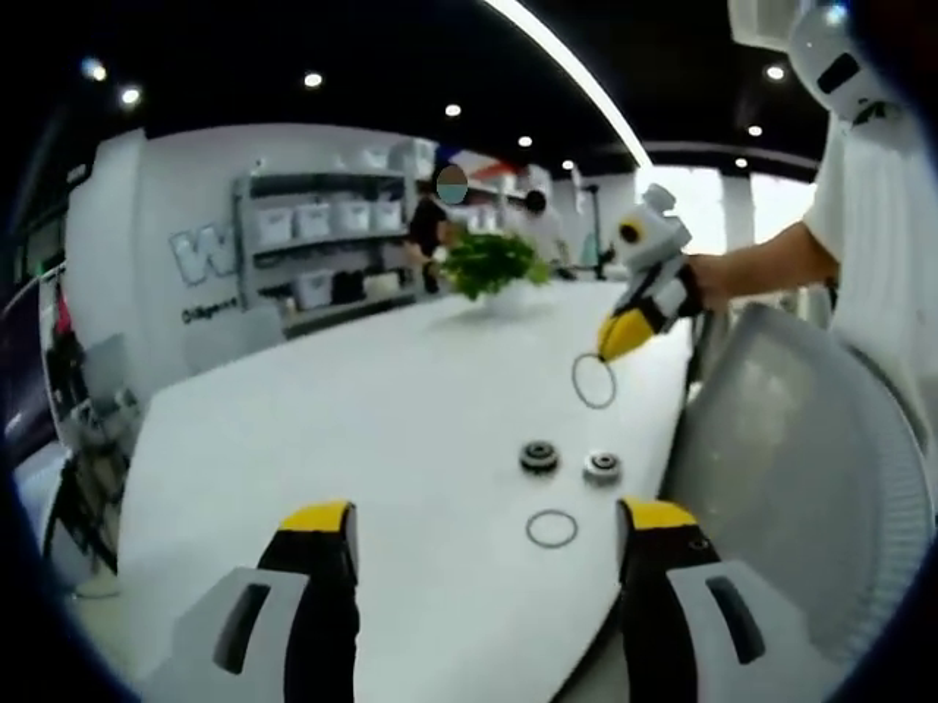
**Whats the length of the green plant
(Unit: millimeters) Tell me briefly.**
Lengthwise, the green plant comes in at around 303 mm.

